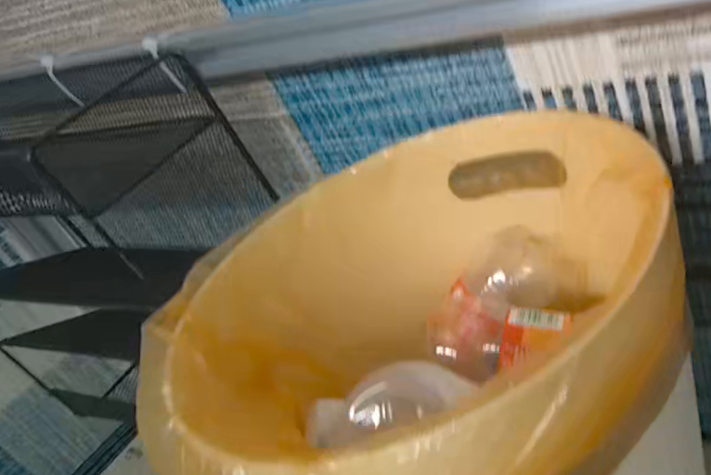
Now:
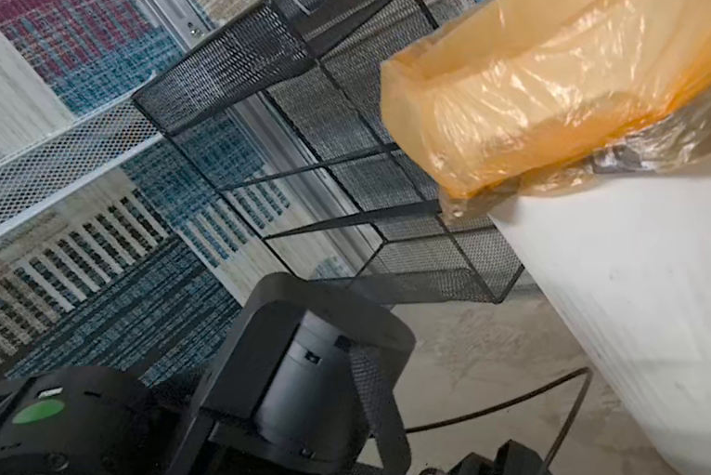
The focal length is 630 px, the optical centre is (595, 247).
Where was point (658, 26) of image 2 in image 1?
[503, 435]
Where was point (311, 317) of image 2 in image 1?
moved
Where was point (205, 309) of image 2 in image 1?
out of view
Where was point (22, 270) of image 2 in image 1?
out of view
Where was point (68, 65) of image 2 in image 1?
out of view
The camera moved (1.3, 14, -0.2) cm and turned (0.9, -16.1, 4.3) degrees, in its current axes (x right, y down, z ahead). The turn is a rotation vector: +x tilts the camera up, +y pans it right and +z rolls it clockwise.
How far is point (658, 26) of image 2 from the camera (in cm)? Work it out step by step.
In image 1: (503, 435)
Lens distortion: small, but non-square pixels can throw off triangulation
Depth ≈ 22.4 cm
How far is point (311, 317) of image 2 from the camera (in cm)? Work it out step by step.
In image 1: it moved, so can't triangulate
Depth ≈ 24.7 cm
